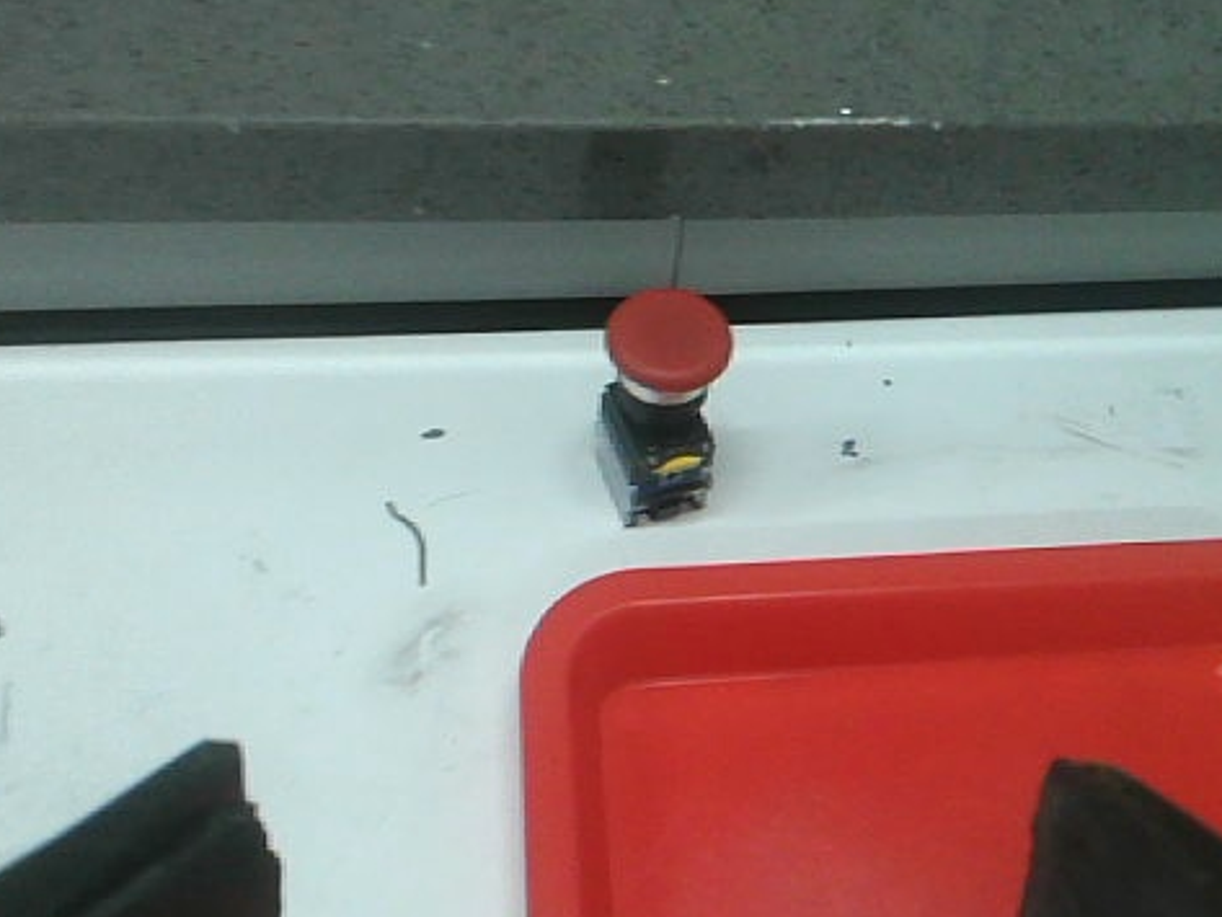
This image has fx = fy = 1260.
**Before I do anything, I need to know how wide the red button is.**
I'd say 0.036 metres.

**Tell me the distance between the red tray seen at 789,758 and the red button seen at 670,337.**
Straight line: 0.129 metres.

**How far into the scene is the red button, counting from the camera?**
About 0.370 metres.

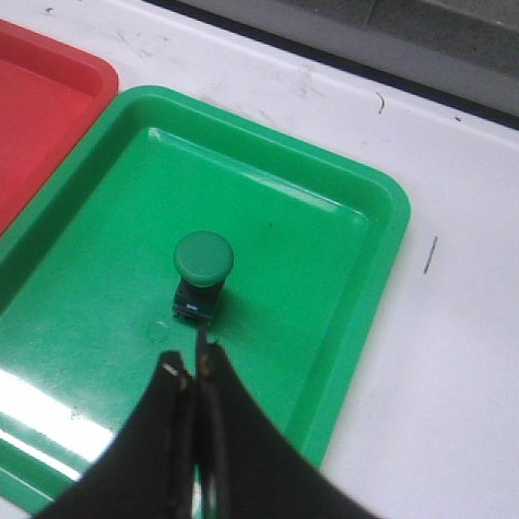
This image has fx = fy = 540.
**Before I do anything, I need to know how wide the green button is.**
I'd say 0.037 metres.

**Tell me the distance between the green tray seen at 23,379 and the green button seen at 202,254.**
Straight line: 0.149 metres.

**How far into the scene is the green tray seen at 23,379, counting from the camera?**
About 0.363 metres.

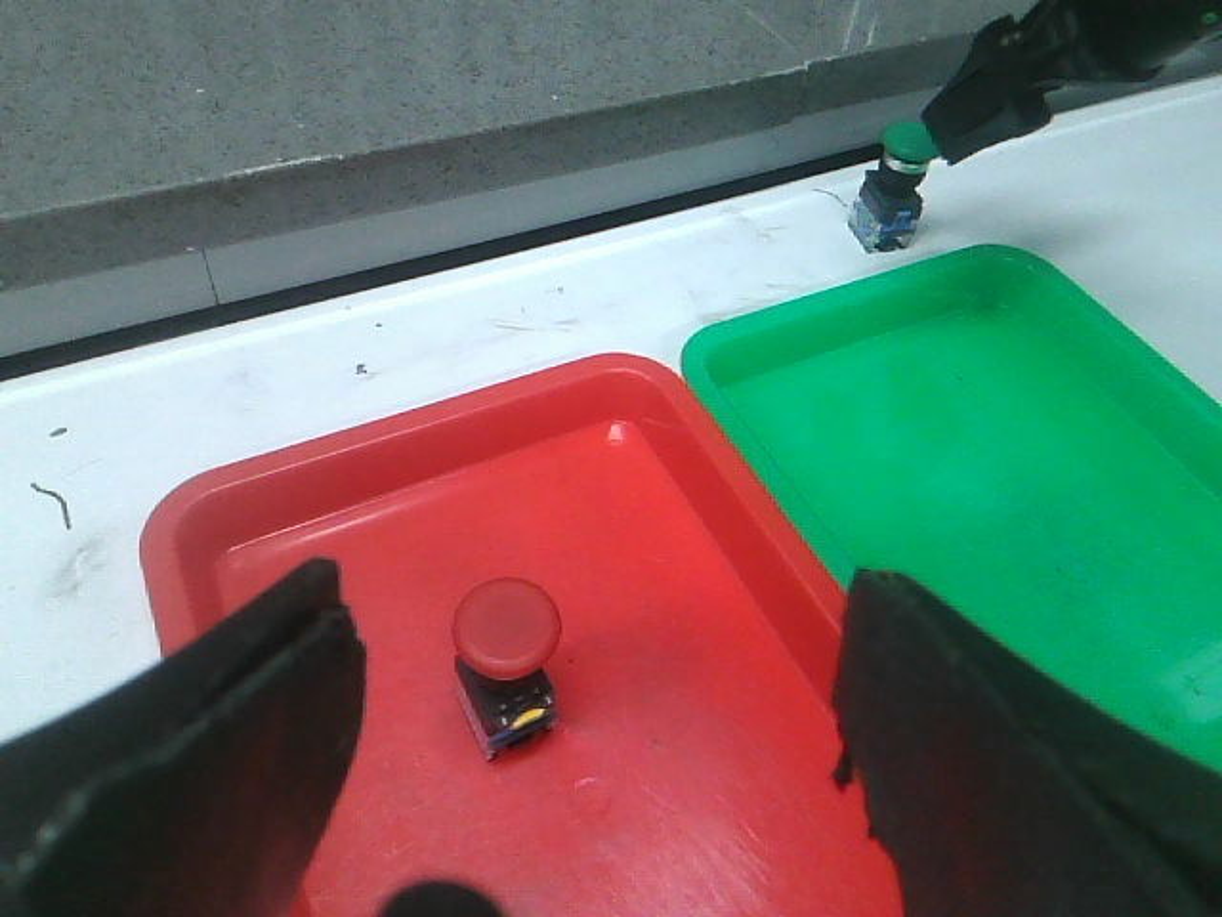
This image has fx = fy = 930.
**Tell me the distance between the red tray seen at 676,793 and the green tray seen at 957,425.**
Straight line: 0.264 metres.

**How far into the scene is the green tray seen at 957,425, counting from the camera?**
About 0.516 metres.

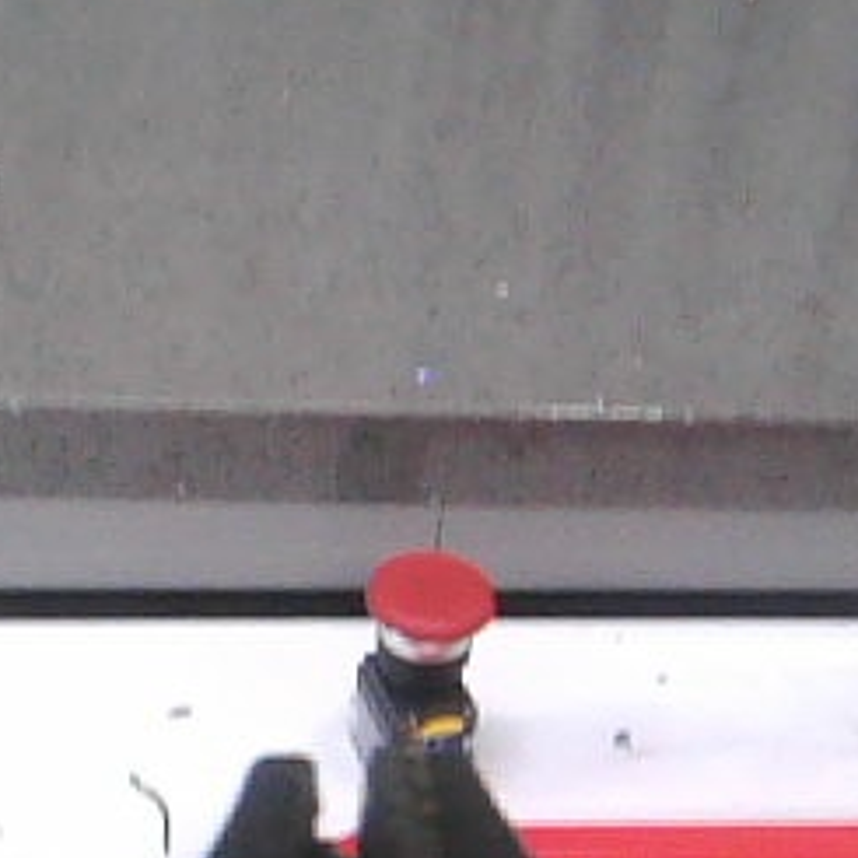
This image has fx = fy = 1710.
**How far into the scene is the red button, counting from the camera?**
About 0.504 metres.

